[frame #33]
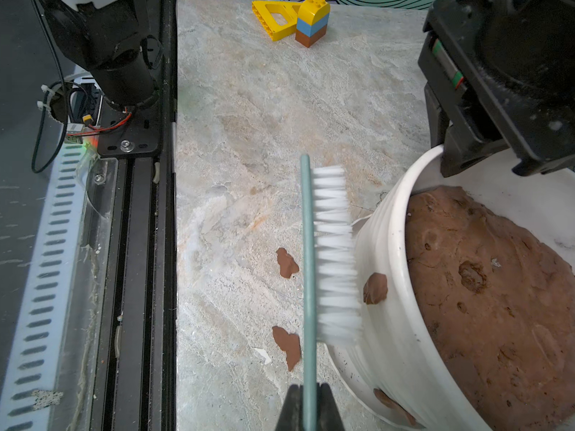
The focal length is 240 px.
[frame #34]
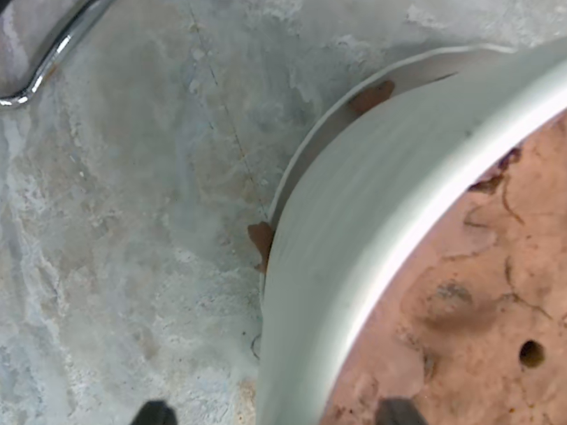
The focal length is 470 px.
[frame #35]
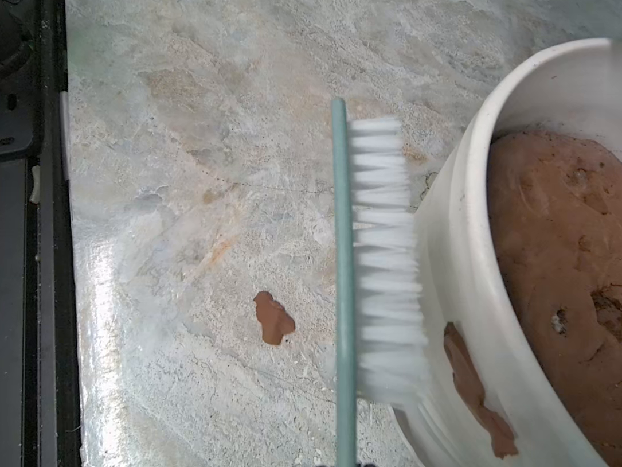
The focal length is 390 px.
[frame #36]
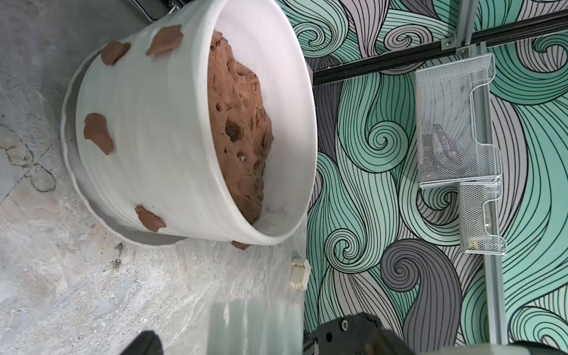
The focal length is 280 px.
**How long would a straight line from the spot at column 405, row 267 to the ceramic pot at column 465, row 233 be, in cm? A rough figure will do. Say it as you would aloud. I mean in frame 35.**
Three centimetres.

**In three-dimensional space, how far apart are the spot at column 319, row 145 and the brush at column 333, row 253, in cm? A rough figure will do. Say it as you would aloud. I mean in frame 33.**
Twenty-six centimetres.

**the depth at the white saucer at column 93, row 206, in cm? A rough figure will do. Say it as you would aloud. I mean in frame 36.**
Twenty-five centimetres.

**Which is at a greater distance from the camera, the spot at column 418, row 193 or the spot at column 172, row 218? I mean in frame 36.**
The spot at column 418, row 193.

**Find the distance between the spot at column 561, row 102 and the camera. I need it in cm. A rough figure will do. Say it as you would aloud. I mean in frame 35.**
Seventeen centimetres.

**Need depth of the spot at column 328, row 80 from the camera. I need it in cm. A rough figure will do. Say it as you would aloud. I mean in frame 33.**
Thirty-six centimetres.

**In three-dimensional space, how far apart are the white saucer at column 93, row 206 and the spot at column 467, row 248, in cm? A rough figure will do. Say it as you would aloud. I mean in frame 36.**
Seventy-three centimetres.

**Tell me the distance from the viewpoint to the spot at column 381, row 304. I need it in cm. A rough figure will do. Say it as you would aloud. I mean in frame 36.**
Seventy-three centimetres.

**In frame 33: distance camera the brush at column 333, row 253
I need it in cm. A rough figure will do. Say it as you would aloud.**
Nine centimetres.

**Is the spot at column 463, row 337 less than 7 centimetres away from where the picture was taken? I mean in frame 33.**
No.

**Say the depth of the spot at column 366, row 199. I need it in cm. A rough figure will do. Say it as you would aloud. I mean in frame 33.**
Thirty-one centimetres.

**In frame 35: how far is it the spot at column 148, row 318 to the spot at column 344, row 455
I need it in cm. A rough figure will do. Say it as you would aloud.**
Twenty-two centimetres.

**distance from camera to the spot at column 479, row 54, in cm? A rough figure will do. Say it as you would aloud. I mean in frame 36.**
Seventy-three centimetres.

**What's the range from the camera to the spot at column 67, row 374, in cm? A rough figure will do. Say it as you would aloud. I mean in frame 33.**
Twenty-four centimetres.

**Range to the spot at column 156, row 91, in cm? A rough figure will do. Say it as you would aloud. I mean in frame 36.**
Seventeen centimetres.

